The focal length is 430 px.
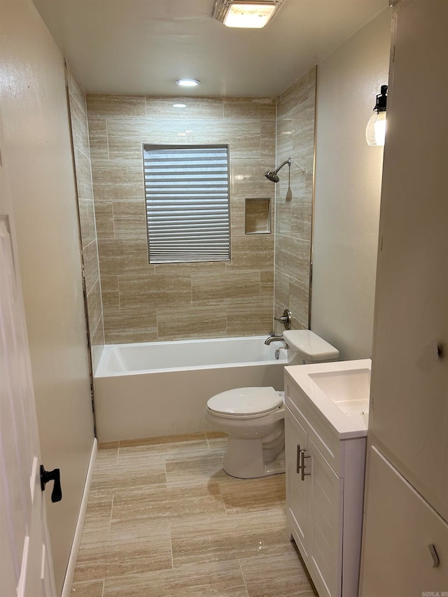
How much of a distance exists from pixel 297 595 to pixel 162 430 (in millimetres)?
1584

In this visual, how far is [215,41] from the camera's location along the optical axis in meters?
2.30

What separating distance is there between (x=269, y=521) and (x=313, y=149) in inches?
89.9

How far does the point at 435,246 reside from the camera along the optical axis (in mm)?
1036

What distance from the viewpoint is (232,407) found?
2.62m

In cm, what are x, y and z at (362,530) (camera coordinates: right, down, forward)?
(48, 81, 151)

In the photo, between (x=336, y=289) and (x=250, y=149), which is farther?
(x=250, y=149)

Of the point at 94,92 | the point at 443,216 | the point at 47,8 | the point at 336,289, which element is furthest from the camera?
the point at 94,92

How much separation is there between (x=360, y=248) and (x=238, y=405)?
1166mm

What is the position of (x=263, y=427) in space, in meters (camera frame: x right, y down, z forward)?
(0.24, 0.78, 2.60)

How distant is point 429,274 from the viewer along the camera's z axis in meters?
1.06

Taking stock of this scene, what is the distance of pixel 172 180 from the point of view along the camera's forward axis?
3684 mm

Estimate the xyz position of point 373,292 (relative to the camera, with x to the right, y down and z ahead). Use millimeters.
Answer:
(763, -29, 2213)

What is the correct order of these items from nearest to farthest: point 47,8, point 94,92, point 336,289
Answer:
point 47,8, point 336,289, point 94,92

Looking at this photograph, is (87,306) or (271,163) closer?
(87,306)

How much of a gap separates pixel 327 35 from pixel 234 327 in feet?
7.96

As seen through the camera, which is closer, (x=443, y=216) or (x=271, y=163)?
(x=443, y=216)

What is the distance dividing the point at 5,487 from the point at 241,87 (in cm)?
319

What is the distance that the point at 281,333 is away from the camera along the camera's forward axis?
151 inches

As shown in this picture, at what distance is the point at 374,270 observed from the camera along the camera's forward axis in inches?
87.4

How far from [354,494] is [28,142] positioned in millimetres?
1747

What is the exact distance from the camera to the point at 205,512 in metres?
2.38

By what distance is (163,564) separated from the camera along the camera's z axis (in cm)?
204
